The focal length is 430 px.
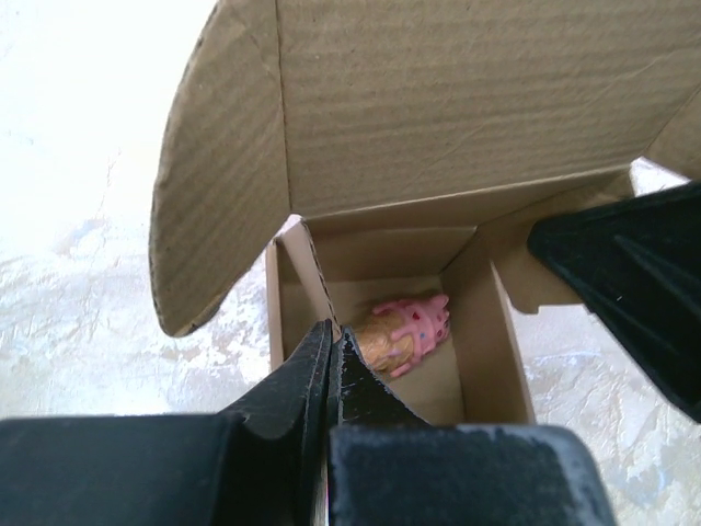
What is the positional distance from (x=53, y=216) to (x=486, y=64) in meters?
0.260

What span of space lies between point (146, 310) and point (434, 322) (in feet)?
0.525

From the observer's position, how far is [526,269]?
175 millimetres

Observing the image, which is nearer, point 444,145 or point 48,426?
point 48,426

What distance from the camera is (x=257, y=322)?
0.807 feet

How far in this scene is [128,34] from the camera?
29.7 centimetres

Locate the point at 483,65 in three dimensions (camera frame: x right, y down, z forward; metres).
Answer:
(0.024, -0.039, 0.082)

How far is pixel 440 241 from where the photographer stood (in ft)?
0.693

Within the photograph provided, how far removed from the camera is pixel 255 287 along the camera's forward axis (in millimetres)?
252

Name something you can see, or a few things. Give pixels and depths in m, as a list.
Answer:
- pink-and-orange toy (404, 332): 0.223 m

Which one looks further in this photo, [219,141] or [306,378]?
[306,378]

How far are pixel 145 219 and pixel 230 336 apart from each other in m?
0.089

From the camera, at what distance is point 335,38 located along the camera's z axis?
0.230ft

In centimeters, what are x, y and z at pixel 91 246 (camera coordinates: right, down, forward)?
(-15.3, -1.2, 24.4)

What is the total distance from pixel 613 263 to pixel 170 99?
28.0cm

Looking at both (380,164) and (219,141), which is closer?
(219,141)

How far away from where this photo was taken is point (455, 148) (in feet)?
0.332

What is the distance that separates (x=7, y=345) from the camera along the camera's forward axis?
0.219 meters
